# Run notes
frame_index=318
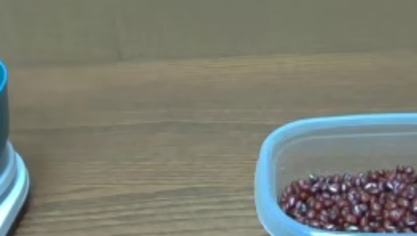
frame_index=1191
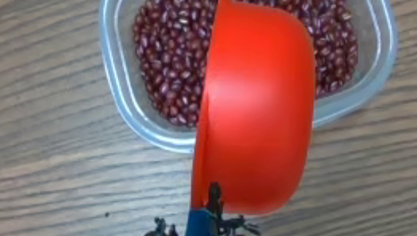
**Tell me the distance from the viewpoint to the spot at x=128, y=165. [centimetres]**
I'd say 35.3 cm.

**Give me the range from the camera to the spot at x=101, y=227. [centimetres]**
Looks like 35.1 cm.

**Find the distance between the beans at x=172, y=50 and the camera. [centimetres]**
The camera is 31.3 cm from the beans at x=172, y=50.

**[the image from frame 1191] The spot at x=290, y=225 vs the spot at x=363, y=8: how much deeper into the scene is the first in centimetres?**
It's 5.1 cm farther away.

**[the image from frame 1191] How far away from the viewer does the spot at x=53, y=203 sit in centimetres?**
The spot at x=53, y=203 sits about 35.4 cm away.

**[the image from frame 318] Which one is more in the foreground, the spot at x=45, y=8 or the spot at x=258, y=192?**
The spot at x=258, y=192 is the nearer one.

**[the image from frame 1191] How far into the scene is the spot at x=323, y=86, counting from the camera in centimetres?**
Close to 31.0 cm.

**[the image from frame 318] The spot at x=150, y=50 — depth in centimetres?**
Roughly 63.8 cm.

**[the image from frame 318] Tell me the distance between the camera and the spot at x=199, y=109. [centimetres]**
Around 52.6 cm.

